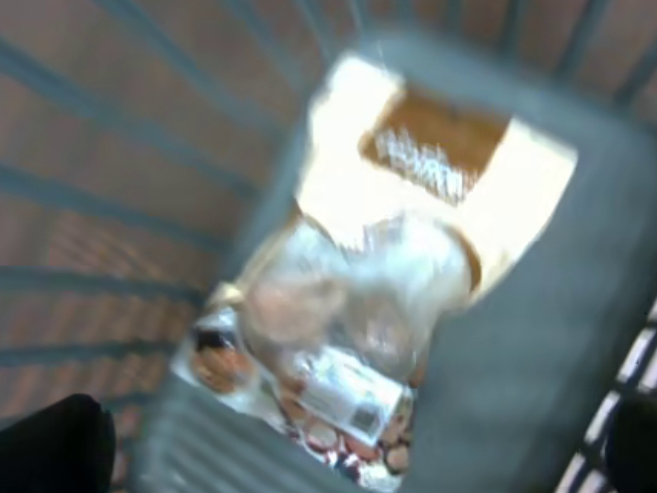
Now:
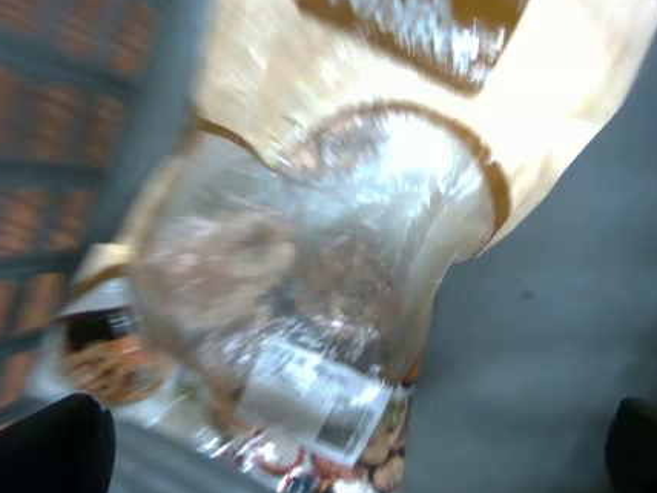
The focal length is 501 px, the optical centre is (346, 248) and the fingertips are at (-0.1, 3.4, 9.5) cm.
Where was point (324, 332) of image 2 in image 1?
[362, 349]
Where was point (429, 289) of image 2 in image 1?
[429, 329]
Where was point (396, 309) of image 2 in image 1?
[408, 337]
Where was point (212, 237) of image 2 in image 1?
[296, 285]
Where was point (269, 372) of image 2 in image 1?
[323, 373]
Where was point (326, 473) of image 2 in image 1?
[354, 453]
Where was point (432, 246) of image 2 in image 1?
[432, 299]
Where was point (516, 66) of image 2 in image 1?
[485, 193]
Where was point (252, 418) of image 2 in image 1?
[307, 406]
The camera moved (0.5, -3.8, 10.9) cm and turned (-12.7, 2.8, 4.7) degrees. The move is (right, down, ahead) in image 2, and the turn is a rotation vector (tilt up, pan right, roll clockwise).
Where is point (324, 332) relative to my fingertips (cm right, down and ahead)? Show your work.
Match in image 1: (362, 349)
Lens distortion: small
Corrected for the turn = (362, 349) rotated by (12.7, -2.8, -4.7) degrees = (341, 236)
Parallax in y = 236 - 332 = -96 px
Pixels from centre = 236 - 248 = -12 px
Depth = (focal length · move down - pixels from centre · move ahead) / parallax = (501 · (-3.8) - (-12) · 10.9) / (-96) = (-1903.8 - (-130.8)) / (-96) = -1773 / (-96) = 18.5 cm
Right of the camera = (x - centre x) · depth / focal length = (324 - 346) · 18.5 / 501 = -0.8 cm
Down from the camera = (y - centre y) · depth / focal length = (332 - 248) · 18.5 / 501 = 3.1 cm
Offset = (right, down, depth) - fingertips = (-0.8, 3.1, 18.5) - (-0.1, 3.4, 9.5) = (-0.7, -0.3, 9.0) cm
Between the fingers? no
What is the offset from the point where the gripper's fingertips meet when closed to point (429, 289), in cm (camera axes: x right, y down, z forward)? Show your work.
Match in image 1: (429, 329)
Lens distortion: small
Corrected for the turn = (429, 329) rotated by (12.7, -2.8, -4.7) degrees = (405, 211)
Parallax in y = 211 - 289 = -78 px
Pixels from centre = 211 - 248 = -37 px
Depth = (focal length · move down - pixels from centre · move ahead) / parallax = (501 · (-3.8) - (-37) · 10.9) / (-78) = (-1903.8 - (-403.3)) / (-78) = -1500.5 / (-78) = 19.2 cm
Right of the camera = (x - centre x) · depth / focal length = (429 - 346) · 19.2 / 501 = 3.2 cm
Down from the camera = (y - centre y) · depth / focal length = (289 - 248) · 19.2 / 501 = 1.6 cm
Offset = (right, down, depth) - fingertips = (3.2, 1.6, 19.2) - (-0.1, 3.4, 9.5) = (3.3, -1.8, 9.7) cm
Between the fingers? no
